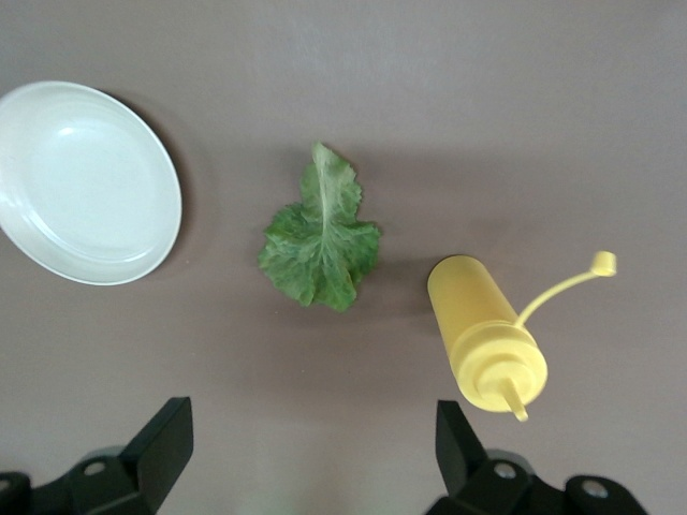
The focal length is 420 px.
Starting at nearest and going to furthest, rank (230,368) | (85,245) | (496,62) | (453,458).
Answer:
(453,458) < (496,62) < (85,245) < (230,368)

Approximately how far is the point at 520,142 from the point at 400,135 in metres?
0.111

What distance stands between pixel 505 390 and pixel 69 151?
1.470 ft

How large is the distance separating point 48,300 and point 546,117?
0.567m

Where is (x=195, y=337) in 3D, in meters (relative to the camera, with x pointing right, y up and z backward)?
(-0.176, -0.092, -0.484)

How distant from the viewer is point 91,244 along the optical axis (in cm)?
44.4

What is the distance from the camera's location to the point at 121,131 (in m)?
0.397

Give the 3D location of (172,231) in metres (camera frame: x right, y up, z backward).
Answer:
(-0.176, 0.028, -0.420)

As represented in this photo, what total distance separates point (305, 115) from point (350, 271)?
0.531 ft

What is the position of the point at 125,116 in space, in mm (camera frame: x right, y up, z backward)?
(-206, 133, -384)

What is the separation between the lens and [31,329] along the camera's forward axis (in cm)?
49.4

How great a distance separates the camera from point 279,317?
1.540 ft

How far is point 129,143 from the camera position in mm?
402

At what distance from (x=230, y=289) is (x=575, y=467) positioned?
0.484 m

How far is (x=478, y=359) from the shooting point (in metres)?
0.284

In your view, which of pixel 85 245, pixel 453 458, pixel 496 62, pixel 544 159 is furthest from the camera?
pixel 85 245

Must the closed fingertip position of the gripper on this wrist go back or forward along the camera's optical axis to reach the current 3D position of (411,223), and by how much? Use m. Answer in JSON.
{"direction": "forward", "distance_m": 0.257}

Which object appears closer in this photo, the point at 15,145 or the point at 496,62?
the point at 496,62

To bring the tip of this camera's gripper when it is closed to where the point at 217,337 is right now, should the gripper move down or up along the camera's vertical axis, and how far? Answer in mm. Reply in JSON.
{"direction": "down", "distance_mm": 31}

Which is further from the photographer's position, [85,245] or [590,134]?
[85,245]

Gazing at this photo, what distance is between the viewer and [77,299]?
47.5 centimetres

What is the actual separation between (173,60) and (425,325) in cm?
36.6

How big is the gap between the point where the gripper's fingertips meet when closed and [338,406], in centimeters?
36.6

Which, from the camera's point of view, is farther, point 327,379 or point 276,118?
point 327,379

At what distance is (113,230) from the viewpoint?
0.437 metres

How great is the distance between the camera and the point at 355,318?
18.29 inches

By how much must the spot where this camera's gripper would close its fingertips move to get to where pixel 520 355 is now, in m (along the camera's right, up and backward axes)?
(0.128, -0.005, -0.115)
